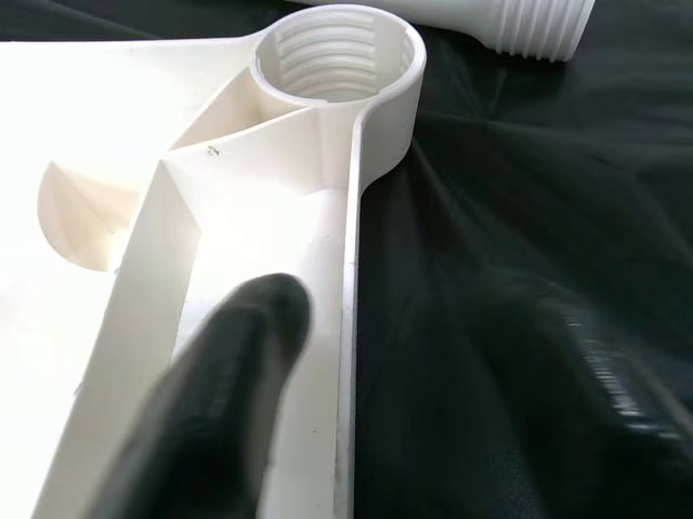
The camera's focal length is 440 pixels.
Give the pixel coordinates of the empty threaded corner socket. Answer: [335, 54]
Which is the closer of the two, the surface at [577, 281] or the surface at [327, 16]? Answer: The surface at [577, 281].
